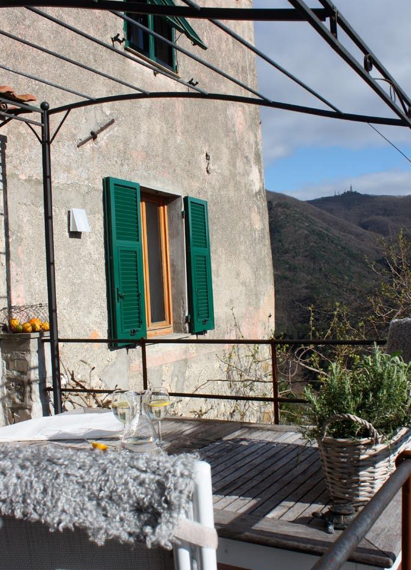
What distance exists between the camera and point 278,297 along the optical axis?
1829 centimetres

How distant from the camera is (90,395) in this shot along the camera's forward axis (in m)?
5.50

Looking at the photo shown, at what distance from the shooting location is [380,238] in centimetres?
870

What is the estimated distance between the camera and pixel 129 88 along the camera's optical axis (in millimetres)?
6093

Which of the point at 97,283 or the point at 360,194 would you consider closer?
the point at 97,283

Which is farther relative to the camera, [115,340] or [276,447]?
[115,340]

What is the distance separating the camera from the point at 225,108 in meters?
8.09

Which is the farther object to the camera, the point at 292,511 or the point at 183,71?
the point at 183,71

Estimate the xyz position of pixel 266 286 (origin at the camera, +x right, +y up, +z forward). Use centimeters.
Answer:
(94, -3, 918)

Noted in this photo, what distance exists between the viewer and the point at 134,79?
248 inches

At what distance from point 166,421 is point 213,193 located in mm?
4838

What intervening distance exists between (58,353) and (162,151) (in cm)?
290

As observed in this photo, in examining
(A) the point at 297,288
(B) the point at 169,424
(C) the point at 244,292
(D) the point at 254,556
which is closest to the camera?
(D) the point at 254,556

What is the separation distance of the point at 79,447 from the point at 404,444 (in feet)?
3.58

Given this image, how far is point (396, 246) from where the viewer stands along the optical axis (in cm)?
847

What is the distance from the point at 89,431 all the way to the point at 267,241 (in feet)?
23.7

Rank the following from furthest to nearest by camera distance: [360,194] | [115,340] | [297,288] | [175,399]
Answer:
[360,194], [297,288], [175,399], [115,340]

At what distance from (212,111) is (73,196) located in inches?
118

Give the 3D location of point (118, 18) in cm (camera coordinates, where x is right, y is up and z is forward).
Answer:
(-89, 273, 612)

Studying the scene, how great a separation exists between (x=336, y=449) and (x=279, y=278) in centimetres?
1785

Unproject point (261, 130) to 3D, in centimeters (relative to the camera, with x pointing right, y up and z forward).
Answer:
(86, 240, 927)

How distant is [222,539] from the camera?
5.56 ft

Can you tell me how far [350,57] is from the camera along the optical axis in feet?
10.4
